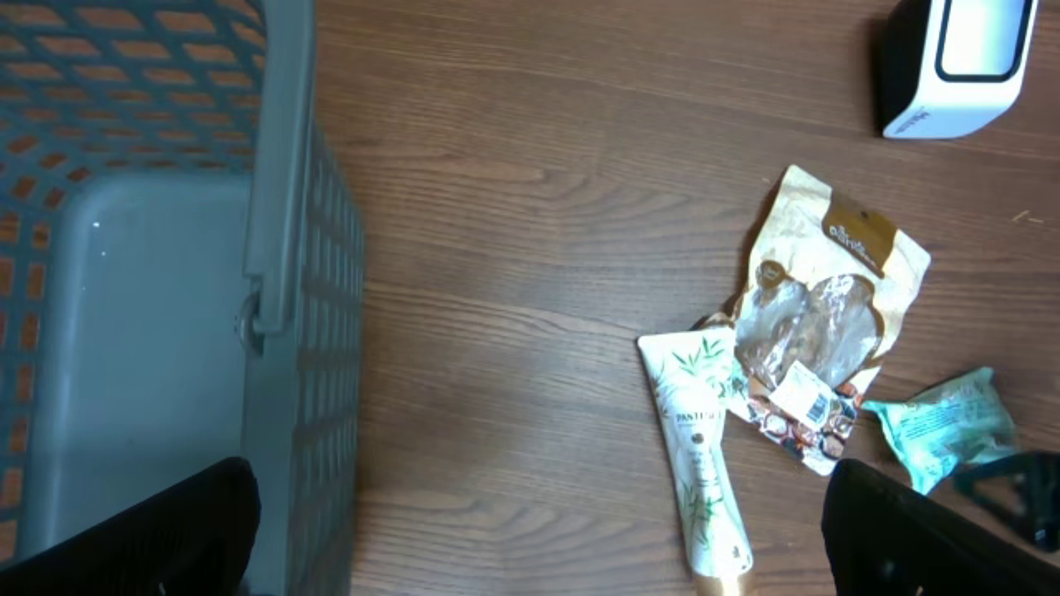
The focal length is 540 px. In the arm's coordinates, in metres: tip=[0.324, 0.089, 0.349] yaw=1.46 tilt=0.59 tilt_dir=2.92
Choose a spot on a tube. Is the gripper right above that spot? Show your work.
Tube: at (693, 370)
Going straight down, the gripper lands at: (498, 394)
Offset right in the picture ~ 0.156 m
Offset up in the picture ~ 0.021 m
Picture right, in the arm's axes = (cos(yaw), sin(yaw)) = (cos(1.46), sin(1.46)) = (0.111, 0.994)
Picture up, in the arm's axes = (-sin(yaw), cos(yaw)) = (-0.994, 0.111)
Move = offset right * picture right + offset up * picture up = 0.156 * (0.111, 0.994) + 0.021 * (-0.994, 0.111) = (-0.004, 0.157) m
Goal = tip + move = (0.324, 0.089) + (-0.004, 0.157) = (0.320, 0.246) m
Distance to move = sqrt((-0.004)**2 + 0.157**2) = 0.157 m
Lined up (within 0.02 m)? 0.157 >= 0.02, so no
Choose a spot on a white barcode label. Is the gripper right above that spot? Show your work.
White barcode label: at (804, 396)
Going straight down, the gripper lands at: (498, 394)
Offset right in the picture ~ 0.247 m
Offset up in the picture ~ 0.000 m
Picture right, in the arm's axes = (cos(yaw), sin(yaw)) = (cos(1.46), sin(1.46)) = (0.111, 0.994)
Picture up, in the arm's axes = (-sin(yaw), cos(yaw)) = (-0.994, 0.111)
Move = offset right * picture right + offset up * picture up = 0.247 * (0.111, 0.994) + 0.000 * (-0.994, 0.111) = (0.027, 0.246) m
Goal = tip + move = (0.324, 0.089) + (0.027, 0.246) = (0.351, 0.335) m
Distance to move = sqrt(0.027**2 + 0.246**2) = 0.247 m
Lined up (within 0.02 m)? 0.247 >= 0.02, so no
